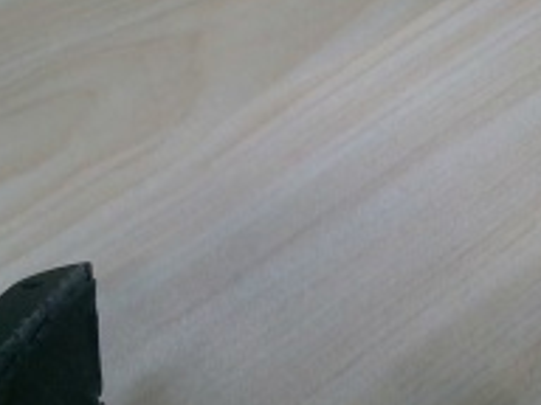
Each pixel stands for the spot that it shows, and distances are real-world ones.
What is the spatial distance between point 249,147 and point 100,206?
36mm

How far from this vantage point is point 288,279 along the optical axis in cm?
12.5

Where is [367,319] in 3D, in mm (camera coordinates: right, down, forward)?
(19, 23, 120)

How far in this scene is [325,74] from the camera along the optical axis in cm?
15.4

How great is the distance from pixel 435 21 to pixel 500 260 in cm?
7.0

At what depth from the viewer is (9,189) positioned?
137 mm

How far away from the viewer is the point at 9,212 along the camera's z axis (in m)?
0.13

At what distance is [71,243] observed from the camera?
129 millimetres

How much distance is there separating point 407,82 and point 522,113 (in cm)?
2.8

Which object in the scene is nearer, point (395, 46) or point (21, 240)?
point (21, 240)

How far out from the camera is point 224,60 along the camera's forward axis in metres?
0.16

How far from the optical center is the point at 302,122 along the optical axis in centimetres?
14.6

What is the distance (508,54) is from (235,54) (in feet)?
0.23

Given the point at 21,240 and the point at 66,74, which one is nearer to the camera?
the point at 21,240

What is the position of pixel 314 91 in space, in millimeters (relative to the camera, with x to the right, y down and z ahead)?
(11, -27, 151)

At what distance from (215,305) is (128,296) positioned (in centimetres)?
1.8

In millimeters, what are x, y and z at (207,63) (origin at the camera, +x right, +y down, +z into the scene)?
(-16, -34, 156)

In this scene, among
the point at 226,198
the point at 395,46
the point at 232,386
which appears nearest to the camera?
the point at 232,386

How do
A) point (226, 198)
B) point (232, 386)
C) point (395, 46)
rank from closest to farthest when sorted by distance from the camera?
1. point (232, 386)
2. point (226, 198)
3. point (395, 46)

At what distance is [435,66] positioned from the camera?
0.510 ft

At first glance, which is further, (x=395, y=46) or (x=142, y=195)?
(x=395, y=46)

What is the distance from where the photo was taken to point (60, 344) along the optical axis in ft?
0.27

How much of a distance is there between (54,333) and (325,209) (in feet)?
0.23
